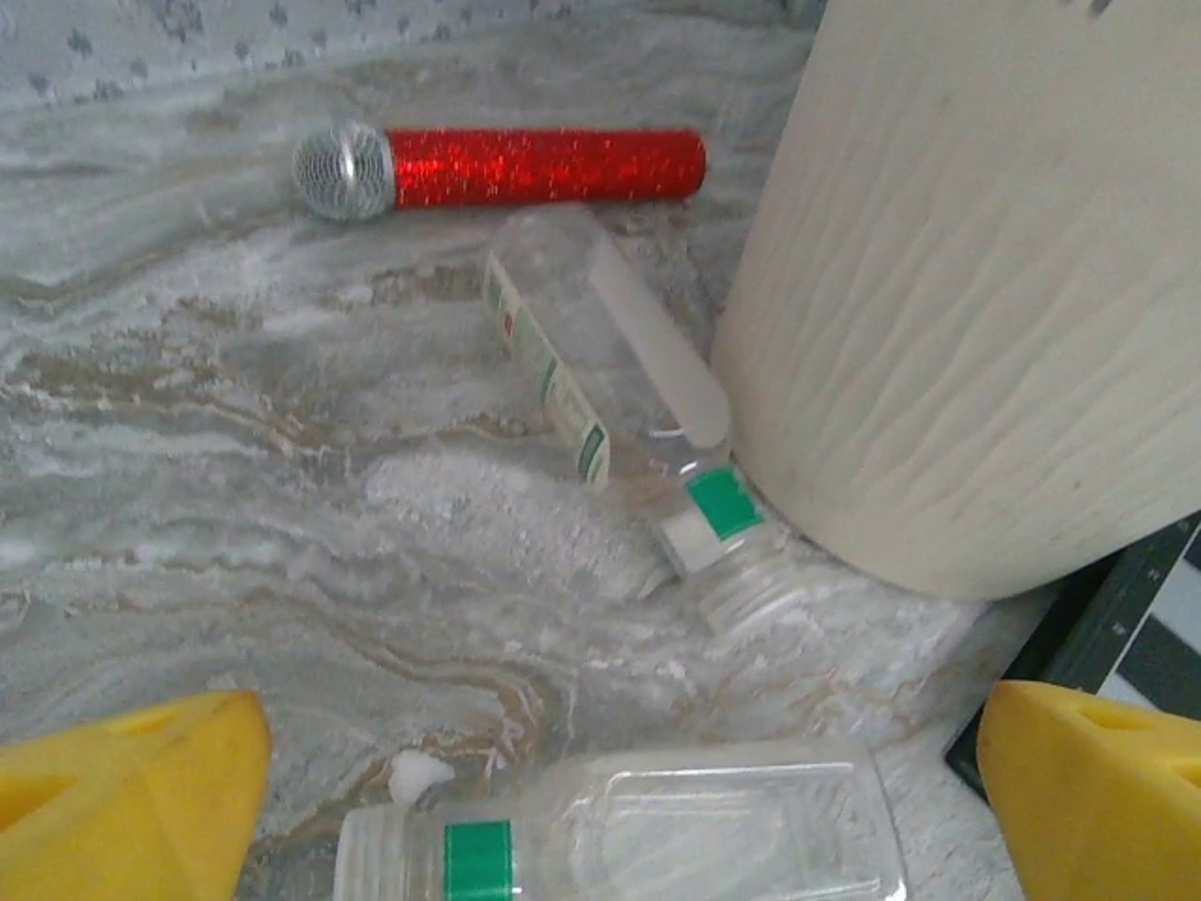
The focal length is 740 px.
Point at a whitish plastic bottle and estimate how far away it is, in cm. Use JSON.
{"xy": [631, 395], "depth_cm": 29.8}
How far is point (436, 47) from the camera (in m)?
0.515
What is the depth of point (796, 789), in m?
0.271
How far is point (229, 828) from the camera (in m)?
0.086
